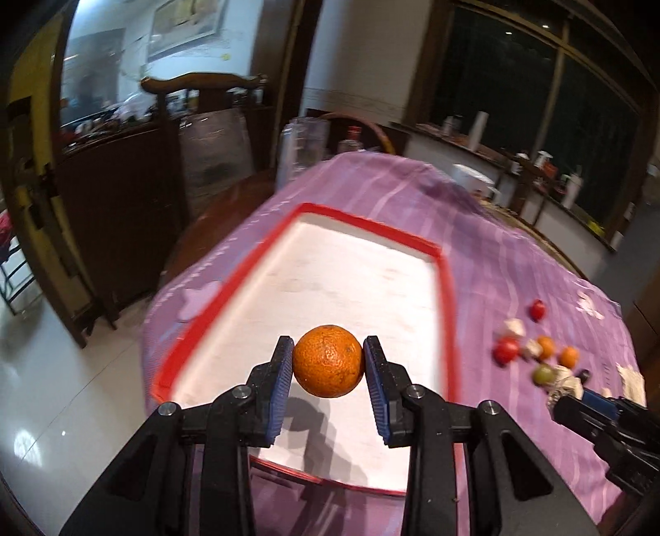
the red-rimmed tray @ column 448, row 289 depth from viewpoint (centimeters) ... 26
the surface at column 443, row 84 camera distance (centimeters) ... 122
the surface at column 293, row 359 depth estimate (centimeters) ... 11
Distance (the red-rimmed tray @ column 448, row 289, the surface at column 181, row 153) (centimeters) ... 63
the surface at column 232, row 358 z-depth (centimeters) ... 19
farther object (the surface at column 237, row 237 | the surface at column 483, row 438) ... surface at column 237, row 237
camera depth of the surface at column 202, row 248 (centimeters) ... 32
